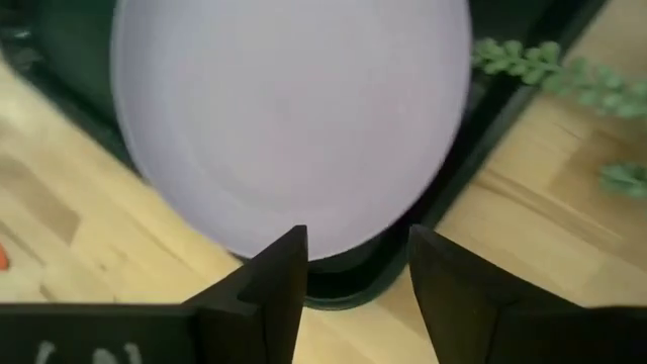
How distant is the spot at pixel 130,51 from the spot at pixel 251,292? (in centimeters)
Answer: Approx. 26.8 centimeters
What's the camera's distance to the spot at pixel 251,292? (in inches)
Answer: Approx. 2.5 inches
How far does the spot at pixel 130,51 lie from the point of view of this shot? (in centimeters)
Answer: Approx. 25.5 centimeters
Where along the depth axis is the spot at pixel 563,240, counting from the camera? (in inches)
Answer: Approx. 7.8 inches
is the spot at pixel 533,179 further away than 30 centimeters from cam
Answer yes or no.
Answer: No
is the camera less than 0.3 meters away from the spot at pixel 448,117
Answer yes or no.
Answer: Yes
